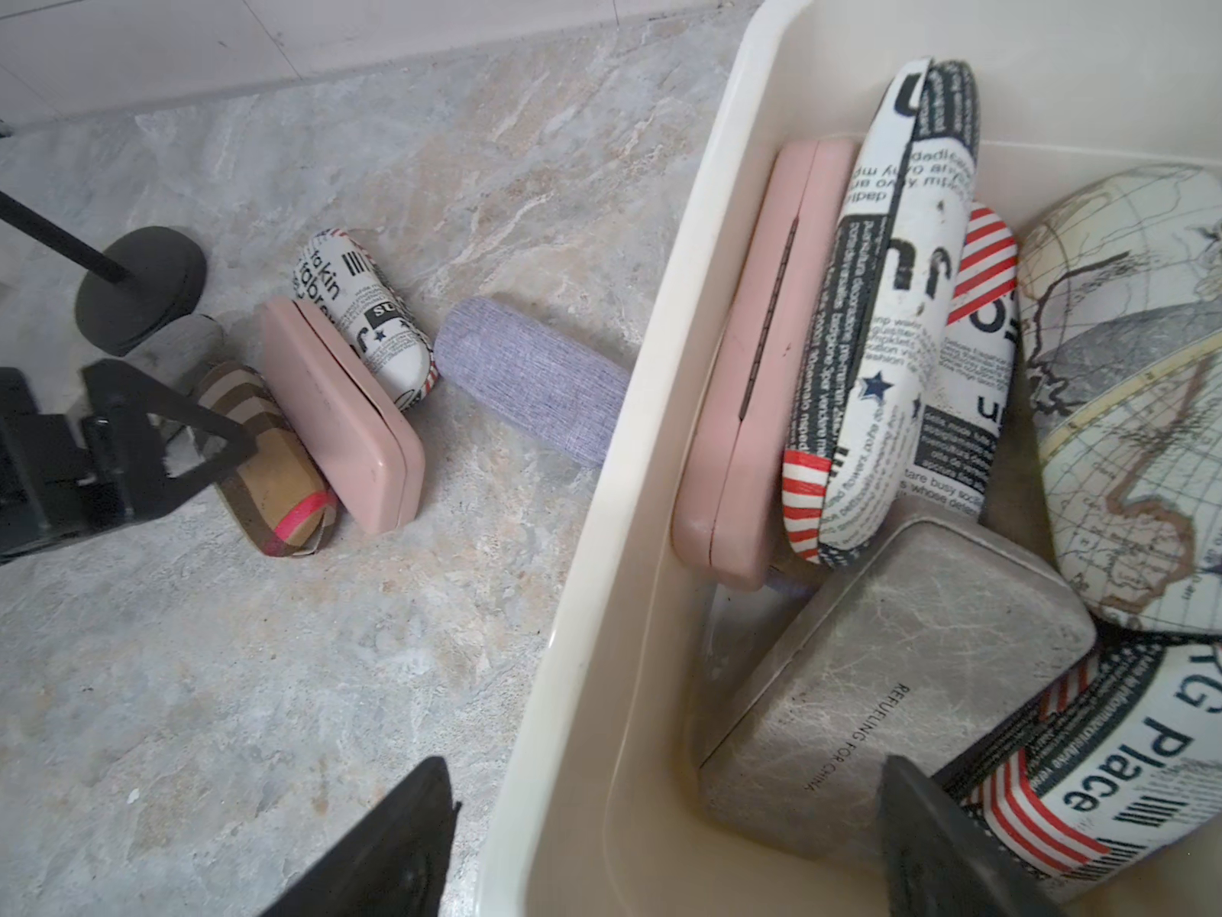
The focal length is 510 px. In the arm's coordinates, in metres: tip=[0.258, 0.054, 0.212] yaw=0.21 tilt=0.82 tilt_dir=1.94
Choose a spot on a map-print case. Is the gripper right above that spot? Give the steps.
Map-print case: pixel (1168, 397)
Going straight down, the gripper lands at: (714, 723)
Gap right in the picture ≈ 0.151 m
Gap up in the picture ≈ 0.096 m
Picture right, in the arm's axes = (cos(yaw), sin(yaw)) = (cos(0.21), sin(0.21)) = (0.978, 0.208)
Picture up, in the arm's axes = (-sin(yaw), cos(yaw)) = (-0.208, 0.978)
Move = gap right × picture right + gap up × picture up = 0.151 × (0.978, 0.208) + 0.096 × (-0.208, 0.978) = (0.128, 0.125) m
New position = tip + move = (0.258, 0.054) + (0.128, 0.125) = (0.386, 0.179) m
Length of the move = √(0.128² + 0.125²) = 0.179 m
Lined up (within 0.02 m)? 0.179 ≥ 0.02, so no
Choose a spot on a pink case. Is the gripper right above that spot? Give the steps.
Pink case: pixel (764, 358)
Going straight down, the gripper lands at: (714, 723)
Gap right in the picture ≈ 0.026 m
Gap up in the picture ≈ 0.113 m
Picture right, in the arm's axes = (cos(yaw), sin(yaw)) = (cos(0.21), sin(0.21)) = (0.978, 0.208)
Picture up, in the arm's axes = (-sin(yaw), cos(yaw)) = (-0.208, 0.978)
Move = gap right × picture right + gap up × picture up = 0.026 × (0.978, 0.208) + 0.113 × (-0.208, 0.978) = (0.002, 0.116) m
New position = tip + move = (0.258, 0.054) + (0.002, 0.116) = (0.260, 0.170) m
Length of the move = √(0.002² + 0.116²) = 0.116 m
Lined up (within 0.02 m)? 0.116 ≥ 0.02, so no
